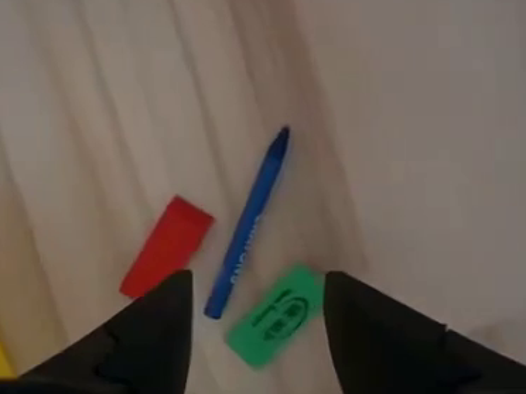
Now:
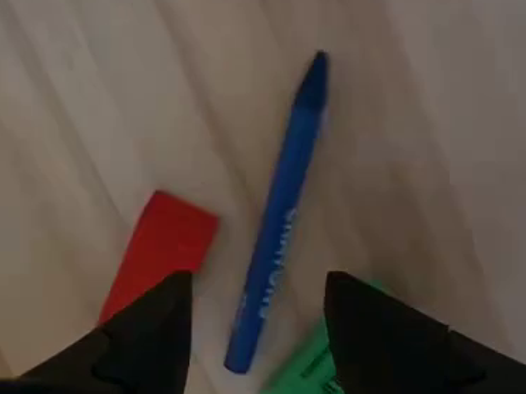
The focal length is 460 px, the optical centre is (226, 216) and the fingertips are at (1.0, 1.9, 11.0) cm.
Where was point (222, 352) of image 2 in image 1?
[204, 303]
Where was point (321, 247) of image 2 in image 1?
[274, 241]
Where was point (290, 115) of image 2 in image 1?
[263, 161]
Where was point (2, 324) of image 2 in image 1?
[58, 276]
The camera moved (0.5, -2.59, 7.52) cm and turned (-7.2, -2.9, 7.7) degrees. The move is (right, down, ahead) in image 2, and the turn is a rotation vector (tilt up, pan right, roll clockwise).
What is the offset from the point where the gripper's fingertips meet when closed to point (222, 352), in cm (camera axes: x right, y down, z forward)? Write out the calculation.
In image 1: (204, 303)
Lens distortion: small
With the camera's turn undone = (204, 303) rotated by (7.2, 2.9, -7.7) degrees = (235, 245)
Disparity in y = 245 - 352 = -107 px
Pixels from centre = 245 - 216 = 29 px
Depth = (focal length * move down - pixels from centre * move ahead) / disparity = (460 * (-2.59) - 29 * 7.52) / (-107) = (-1191.4 - 218.08) / (-107) = -1409.48 / (-107) = 13.2 cm
Right of the camera = (x - centre x) * depth / focal length = (222 - 226) * 13.2 / 460 = -0.1 cm
Down from the camera = (y - centre y) * depth / focal length = (352 - 216) * 13.2 / 460 = 3.9 cm
Offset = (right, down, depth) - fingertips = (-0.1, 3.9, 13.2) - (1.0, 1.9, 11.0) = (-1.1, 2.0, 2.2) cm
If I closed now, would that point be between the fingertips? no
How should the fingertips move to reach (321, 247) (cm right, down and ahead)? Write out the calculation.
In image 1: (274, 241)
Lens distortion: small
With the camera's turn undone = (274, 241) rotated by (7.2, 2.9, -7.7) degrees = (297, 175)
Disparity in y = 175 - 247 = -72 px
Pixels from centre = 175 - 216 = -41 px
Depth = (focal length * move down - pixels from centre * move ahead) / disparity = (460 * (-2.59) - (-41) * 7.52) / (-72) = (-1191.4 - (-308.32)) / (-72) = -883.08 / (-72) = 12.3 cm
Right of the camera = (x - centre x) * depth / focal length = (321 - 226) * 12.3 / 460 = 2.5 cm
Down from the camera = (y - centre y) * depth / focal length = (247 - 216) * 12.3 / 460 = 0.8 cm
Offset = (right, down, depth) - fingertips = (2.5, 0.8, 12.3) - (1.0, 1.9, 11.0) = (1.5, -1.1, 1.3) cm
If I closed now, would that point be between the fingertips? no
